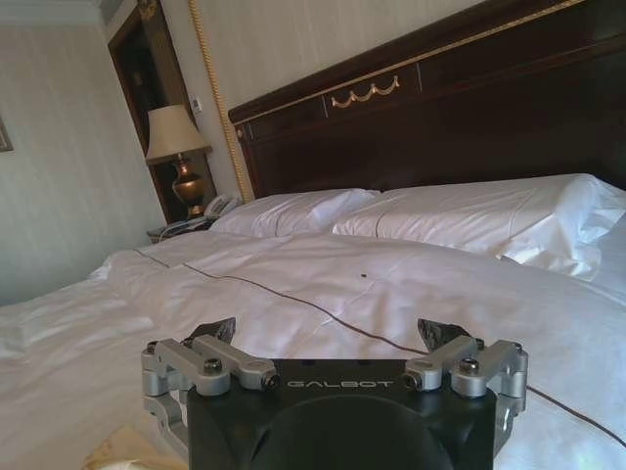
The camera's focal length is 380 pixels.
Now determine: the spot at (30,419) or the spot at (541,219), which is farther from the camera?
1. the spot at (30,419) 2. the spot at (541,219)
2
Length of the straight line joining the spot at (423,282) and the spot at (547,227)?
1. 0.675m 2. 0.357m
2
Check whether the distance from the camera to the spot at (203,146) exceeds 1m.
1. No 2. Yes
2
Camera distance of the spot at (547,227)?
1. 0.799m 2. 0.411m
1
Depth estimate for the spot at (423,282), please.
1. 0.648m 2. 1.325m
1
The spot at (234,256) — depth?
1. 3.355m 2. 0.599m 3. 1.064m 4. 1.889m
3
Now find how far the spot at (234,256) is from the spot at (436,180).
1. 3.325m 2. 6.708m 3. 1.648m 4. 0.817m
4
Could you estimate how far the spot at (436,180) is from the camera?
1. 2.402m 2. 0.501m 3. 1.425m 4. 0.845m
3
